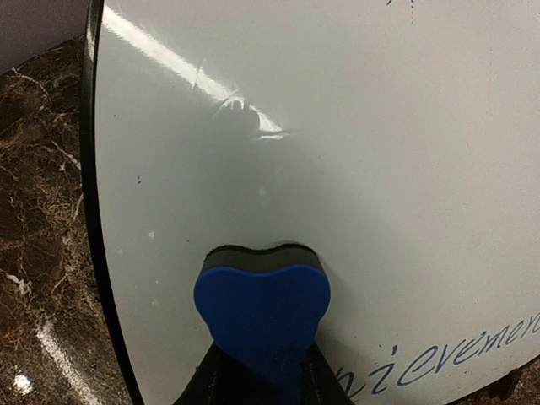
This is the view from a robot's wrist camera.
1. How far does the eraser @ (261, 308) lie from the point of view of this shot (inches)? Round it.
3 inches
2. Is the distance from the camera to the surface at (343, 74) smaller than the distance from the camera to the surface at (63, 344)? Yes or no?
yes
3. Looking at this photo, what's the depth of the surface at (94, 122) (inches)? Round it.
3 inches
4. What's the camera depth reading for the surface at (196, 266) (inches)? Round it.
4 inches
5. Depth reading at the surface at (207, 86) (inches)? Round it.
3 inches
6. What distance is the surface at (210, 67) from the camera at (inches)? Round it.
3 inches
7. Guess how far the surface at (443, 80) is from the lens. In inches, please. Round it.
4 inches
